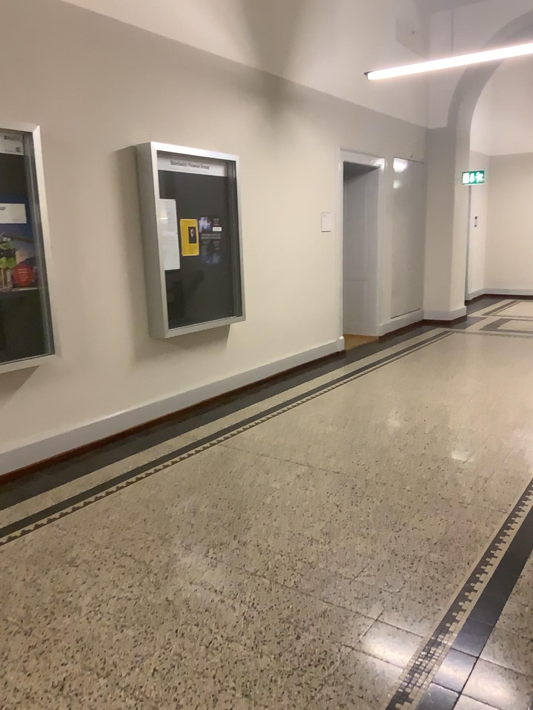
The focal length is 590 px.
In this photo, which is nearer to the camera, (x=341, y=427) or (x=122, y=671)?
(x=122, y=671)

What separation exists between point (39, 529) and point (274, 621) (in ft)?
4.78

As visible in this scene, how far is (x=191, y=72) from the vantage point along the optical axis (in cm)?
491

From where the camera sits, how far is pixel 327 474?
3746mm

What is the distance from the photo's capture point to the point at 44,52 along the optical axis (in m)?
3.78

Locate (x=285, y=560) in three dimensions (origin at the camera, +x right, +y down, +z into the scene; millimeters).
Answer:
(96, 997, 2766)

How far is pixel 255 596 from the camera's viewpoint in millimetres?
2494

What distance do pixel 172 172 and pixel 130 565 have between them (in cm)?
327

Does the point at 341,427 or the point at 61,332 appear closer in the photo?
the point at 61,332

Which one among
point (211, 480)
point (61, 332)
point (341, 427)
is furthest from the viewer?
point (341, 427)

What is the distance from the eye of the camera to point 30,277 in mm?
3752

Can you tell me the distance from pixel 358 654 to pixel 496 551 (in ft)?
3.20

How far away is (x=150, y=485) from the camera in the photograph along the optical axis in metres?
3.63

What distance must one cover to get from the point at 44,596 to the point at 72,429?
5.67ft

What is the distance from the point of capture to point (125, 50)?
432 cm

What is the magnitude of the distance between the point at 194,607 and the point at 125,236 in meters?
2.90

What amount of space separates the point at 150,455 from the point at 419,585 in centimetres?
219

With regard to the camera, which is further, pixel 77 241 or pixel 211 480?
pixel 77 241

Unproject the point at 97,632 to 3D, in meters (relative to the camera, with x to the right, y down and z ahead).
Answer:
(-0.65, 1.10, 2.28)

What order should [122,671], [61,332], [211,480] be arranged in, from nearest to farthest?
[122,671]
[211,480]
[61,332]

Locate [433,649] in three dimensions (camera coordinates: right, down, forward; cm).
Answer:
(61, 109, 214)

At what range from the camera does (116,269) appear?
4453mm

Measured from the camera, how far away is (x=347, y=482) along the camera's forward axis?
11.8ft
